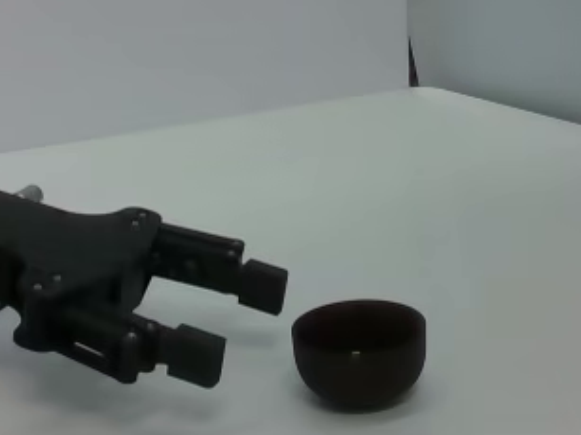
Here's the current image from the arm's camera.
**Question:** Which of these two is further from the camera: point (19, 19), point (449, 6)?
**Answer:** point (449, 6)

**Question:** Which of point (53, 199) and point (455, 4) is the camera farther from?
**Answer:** point (455, 4)

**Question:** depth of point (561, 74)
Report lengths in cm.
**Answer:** 86.0

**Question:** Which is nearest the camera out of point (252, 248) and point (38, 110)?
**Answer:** point (252, 248)

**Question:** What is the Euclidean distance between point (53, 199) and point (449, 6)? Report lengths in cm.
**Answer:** 40.9

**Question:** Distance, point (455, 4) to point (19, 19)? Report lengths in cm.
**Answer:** 36.2

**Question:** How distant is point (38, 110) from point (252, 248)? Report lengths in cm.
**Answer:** 31.8

